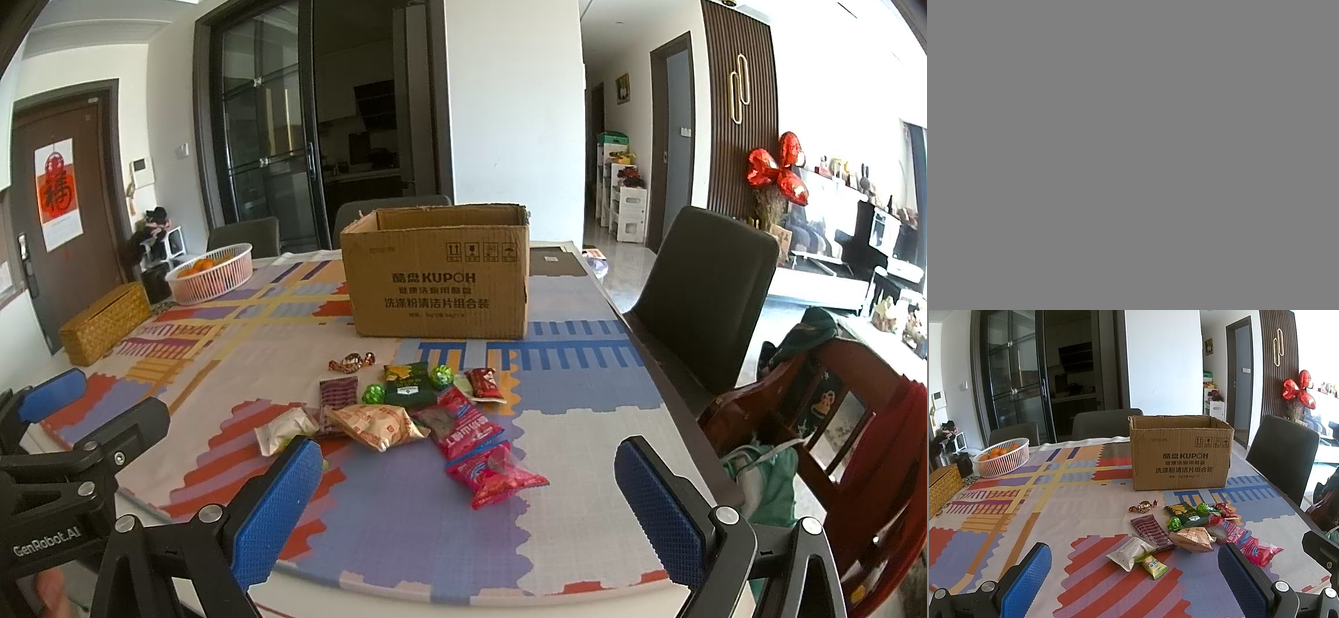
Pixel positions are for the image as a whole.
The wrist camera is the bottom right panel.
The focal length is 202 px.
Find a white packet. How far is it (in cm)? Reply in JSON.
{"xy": [1129, 552], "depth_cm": 28.9}
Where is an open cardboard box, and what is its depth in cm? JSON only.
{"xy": [1180, 457], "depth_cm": 42.9}
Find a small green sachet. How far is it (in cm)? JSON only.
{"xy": [1154, 567], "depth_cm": 27.5}
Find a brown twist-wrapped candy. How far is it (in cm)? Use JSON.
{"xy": [1143, 507], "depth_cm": 40.1}
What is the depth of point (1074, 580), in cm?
27.0
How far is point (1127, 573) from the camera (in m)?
0.28
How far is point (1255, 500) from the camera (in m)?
0.41
